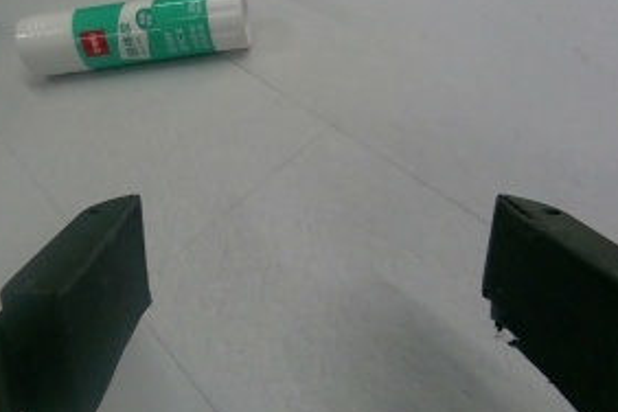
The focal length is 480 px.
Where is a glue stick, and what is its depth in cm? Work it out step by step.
Pixel: (115, 36)
Edge pixels: (19, 48), (247, 16)
Size in the image = sqrt((247 - 19)^2 + (48 - 16)^2) = 230 px
Real size ≈ 9.7 cm
Distance = focal length * real size / size in the image = 480 * 9.7 / 230 = 20.2 cm
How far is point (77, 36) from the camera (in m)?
0.194
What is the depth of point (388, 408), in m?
0.118
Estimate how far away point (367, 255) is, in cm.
14.3
